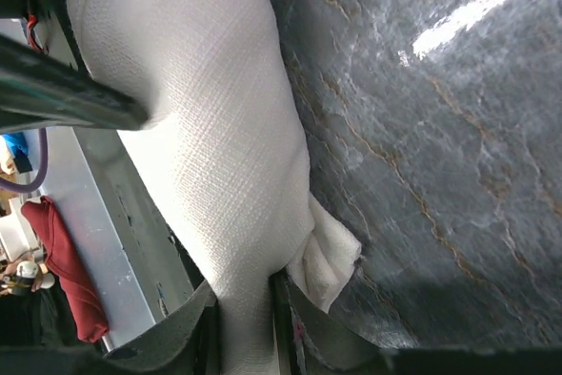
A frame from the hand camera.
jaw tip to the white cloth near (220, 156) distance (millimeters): 62
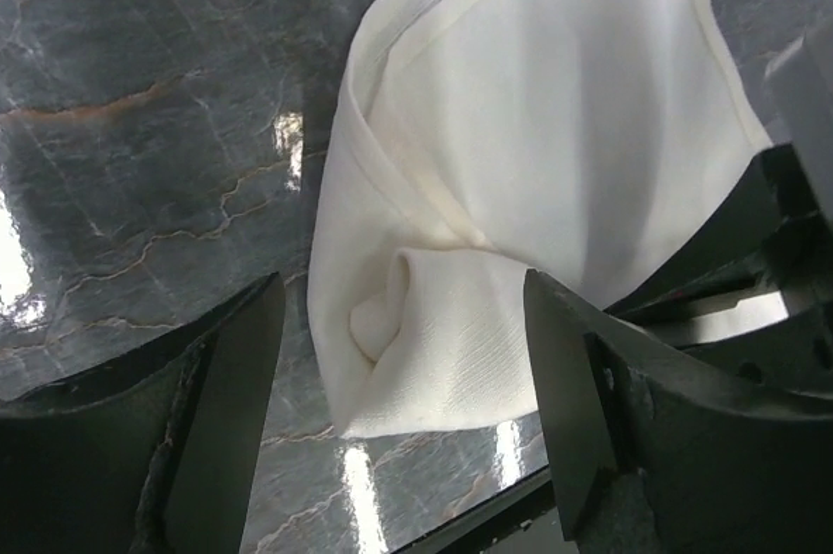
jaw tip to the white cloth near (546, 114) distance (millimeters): 103
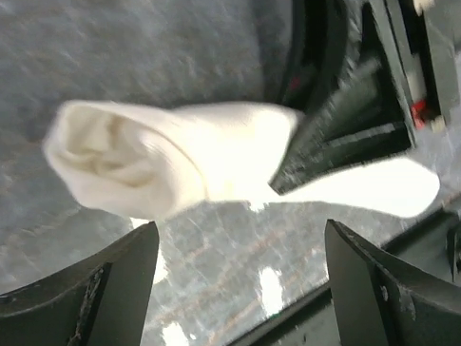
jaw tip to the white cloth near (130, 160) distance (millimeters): 51
